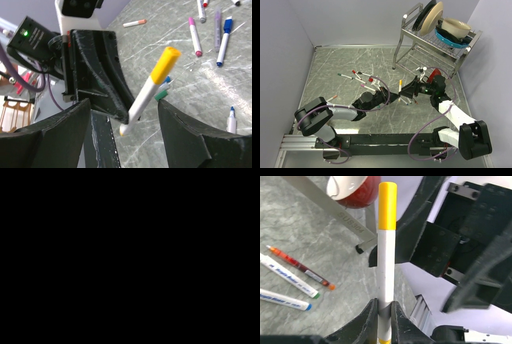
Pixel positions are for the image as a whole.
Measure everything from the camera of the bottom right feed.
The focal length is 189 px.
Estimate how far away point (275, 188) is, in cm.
30.8
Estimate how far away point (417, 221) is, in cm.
17.4
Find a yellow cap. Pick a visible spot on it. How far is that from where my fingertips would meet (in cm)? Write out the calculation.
Where the fingertips would meet: pixel (386, 304), depth ≈ 14.9 cm
Yellow cap: pixel (387, 206), depth ≈ 12.3 cm
Ahead = object depth − fingertip depth = 12.3 − 14.9 = -2.6 cm
Right of the fingertips ≈ 0.2 cm
Down from the fingertips ≈ -6.7 cm
Straight-line distance = √(ahead² + right² + down²) = √((-2.6)² + 0.2² + (-6.7)²) = 7.2 cm
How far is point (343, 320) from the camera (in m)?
0.335
